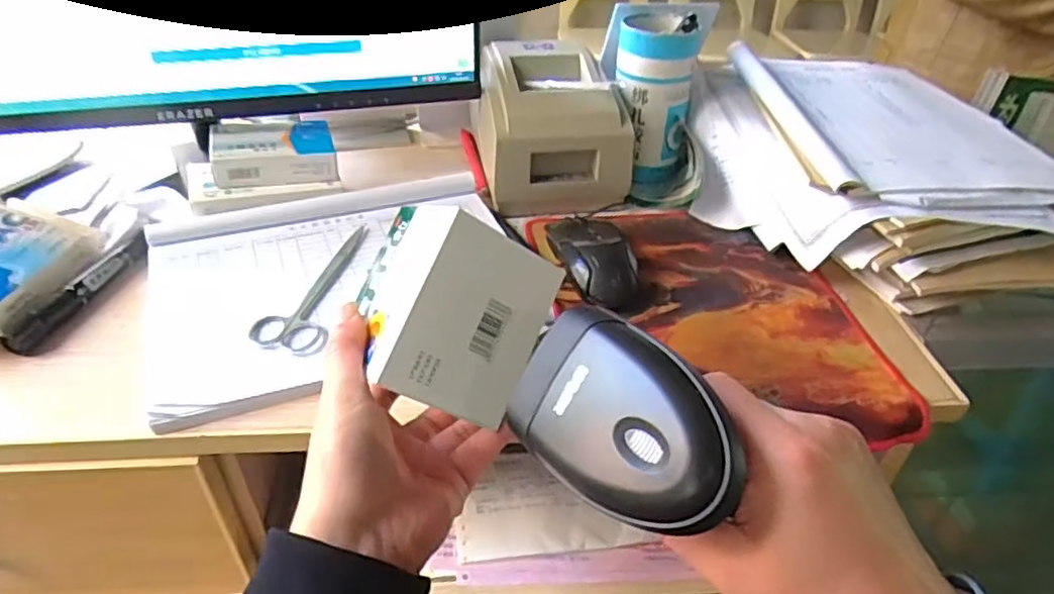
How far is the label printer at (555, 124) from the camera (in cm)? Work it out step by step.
Opposite edges: (553, 39), (553, 213)
Actual span ≈ 16.8 cm
Span in the image = 213 - 39 = 174 px
Focal length ≈ 650 px
Depth = focal length · actual span / span in the image = 650 · 16.8 / 174 = 62.8 cm
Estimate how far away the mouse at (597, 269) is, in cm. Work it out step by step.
Opposite edges: (567, 217), (626, 308)
Actual span ≈ 8.8 cm
Span in the image = √((626 - 567)² + (308 - 217)²) = 108 px
Depth = focal length · actual span / span in the image = 650 · 8.8 / 108 = 53.0 cm
